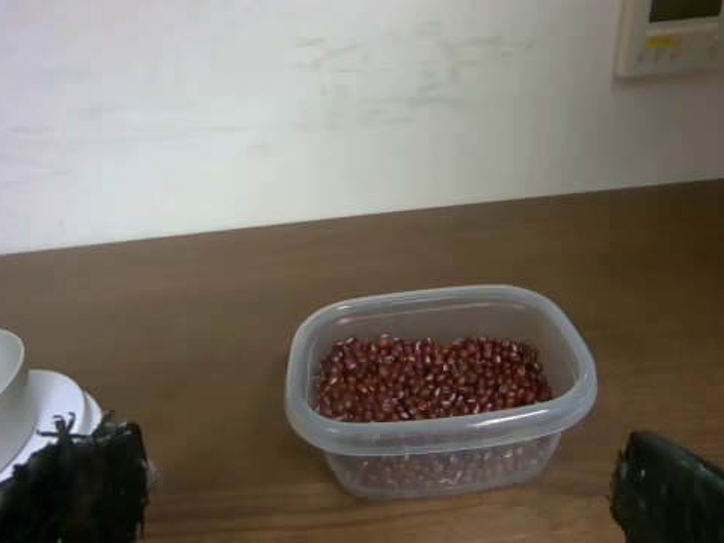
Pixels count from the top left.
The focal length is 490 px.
Q: How much distance separates the camera from pixel (115, 334)? I need it in inches. No need to be exact.
A: 18
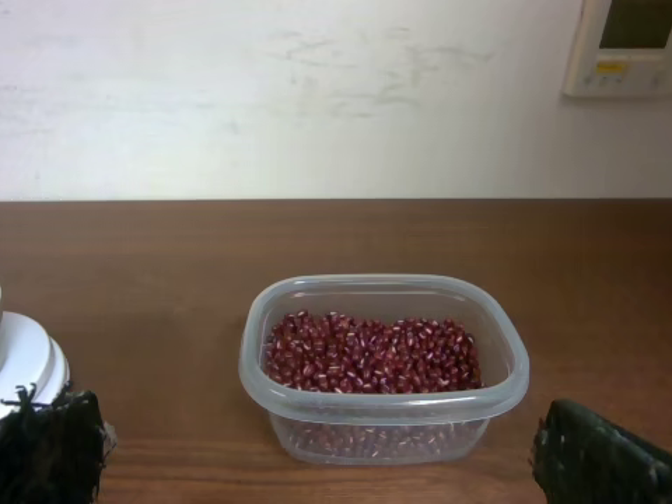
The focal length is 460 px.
Q: How much distance separates the camera from pixel (382, 445)? I need it in inches. No need to be exact.
A: 10
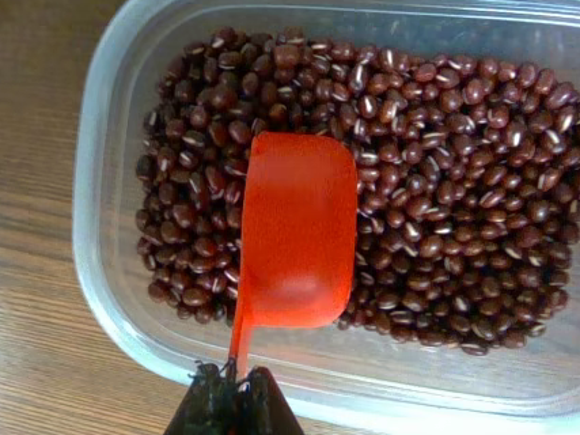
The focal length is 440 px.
Q: How much distance separates the camera from pixel (558, 186)? I need it in inches. No need to be exact.
A: 6
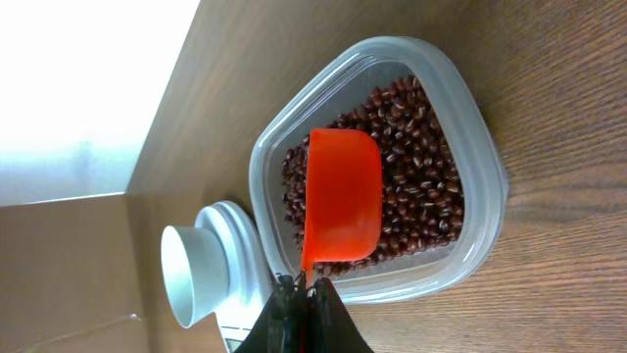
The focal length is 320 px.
Q: How much distance separates the camera from pixel (185, 305)? I need it in inches. No need to be exact.
A: 16
